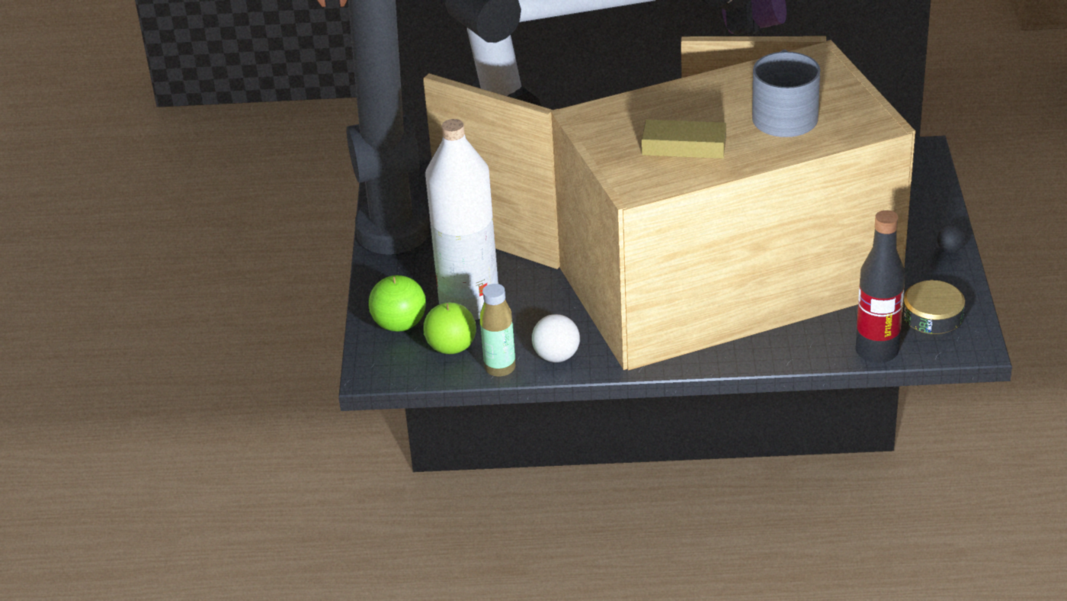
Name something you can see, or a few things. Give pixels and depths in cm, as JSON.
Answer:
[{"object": "ball", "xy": [555, 338], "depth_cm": 282.8}, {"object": "can", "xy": [933, 306], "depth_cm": 286.8}]

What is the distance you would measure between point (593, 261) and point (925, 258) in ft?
1.69

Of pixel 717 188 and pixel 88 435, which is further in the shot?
pixel 88 435

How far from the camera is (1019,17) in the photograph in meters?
5.19

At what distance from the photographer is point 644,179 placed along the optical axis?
8.945 feet

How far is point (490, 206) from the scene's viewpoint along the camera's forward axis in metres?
2.87

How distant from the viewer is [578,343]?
9.374 feet

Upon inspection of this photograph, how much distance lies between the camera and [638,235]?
2.71 m

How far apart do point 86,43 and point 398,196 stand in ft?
8.44

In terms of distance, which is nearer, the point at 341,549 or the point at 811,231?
the point at 811,231

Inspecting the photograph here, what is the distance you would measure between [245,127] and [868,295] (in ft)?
8.44

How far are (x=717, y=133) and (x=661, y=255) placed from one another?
0.594 ft

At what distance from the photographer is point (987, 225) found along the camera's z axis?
457.4 cm

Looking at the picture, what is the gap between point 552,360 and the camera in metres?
2.85

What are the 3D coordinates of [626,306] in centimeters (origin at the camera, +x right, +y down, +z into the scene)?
(12.6, 0.9, 278.1)

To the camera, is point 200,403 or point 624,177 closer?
point 624,177

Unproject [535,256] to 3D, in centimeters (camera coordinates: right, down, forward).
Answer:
(0.3, -6.5, 304.0)

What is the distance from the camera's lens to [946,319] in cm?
285.7
